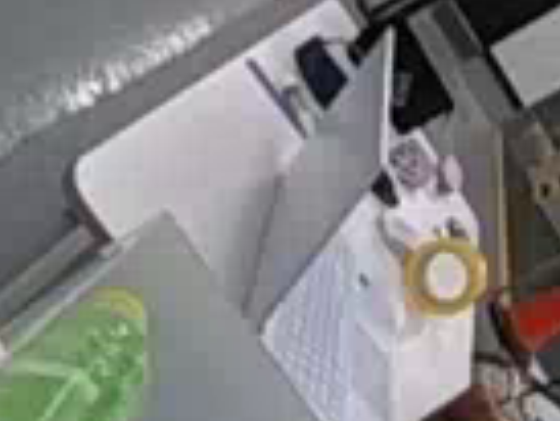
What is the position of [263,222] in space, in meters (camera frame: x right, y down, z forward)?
(-0.014, 0.013, 1.044)

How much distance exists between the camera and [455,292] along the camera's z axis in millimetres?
1365

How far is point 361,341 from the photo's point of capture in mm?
1071

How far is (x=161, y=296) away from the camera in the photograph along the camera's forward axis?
457mm

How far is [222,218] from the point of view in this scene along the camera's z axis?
971mm

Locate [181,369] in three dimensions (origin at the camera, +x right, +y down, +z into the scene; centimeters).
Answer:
(-4.6, 7.9, 47.1)

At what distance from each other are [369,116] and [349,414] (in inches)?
12.21

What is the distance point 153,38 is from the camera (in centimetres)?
317.9

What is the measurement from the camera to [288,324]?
93.2cm

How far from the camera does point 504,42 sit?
419.07 inches

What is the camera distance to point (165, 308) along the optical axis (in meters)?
0.460

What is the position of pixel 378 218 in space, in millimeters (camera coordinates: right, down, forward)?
(153, 13, 1368)

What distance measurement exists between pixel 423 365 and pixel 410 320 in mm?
72

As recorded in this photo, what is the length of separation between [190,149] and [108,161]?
0.506 feet

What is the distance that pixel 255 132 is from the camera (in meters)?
1.149
